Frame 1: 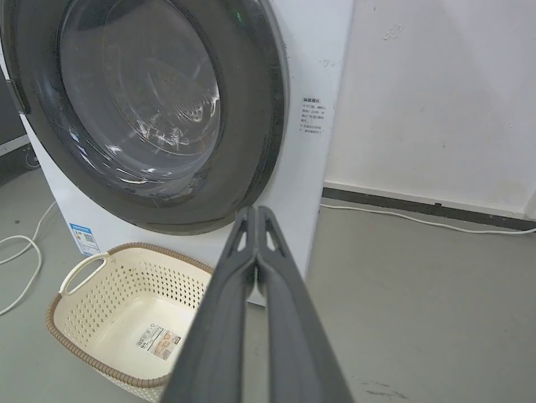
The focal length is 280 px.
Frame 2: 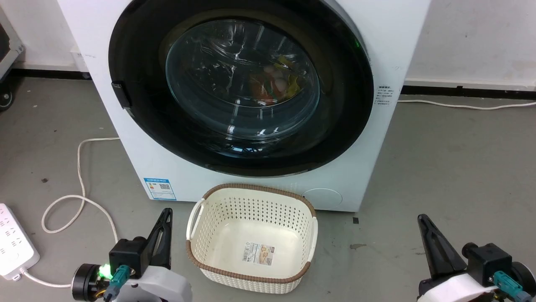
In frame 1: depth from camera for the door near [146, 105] 47.6 centimeters
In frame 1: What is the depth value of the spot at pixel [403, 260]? 81.5 centimeters
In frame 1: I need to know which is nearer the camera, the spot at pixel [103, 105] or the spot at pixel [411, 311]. The spot at pixel [103, 105]
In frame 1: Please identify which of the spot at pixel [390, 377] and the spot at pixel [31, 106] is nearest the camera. The spot at pixel [31, 106]
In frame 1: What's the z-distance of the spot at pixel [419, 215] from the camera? 97.5 centimeters
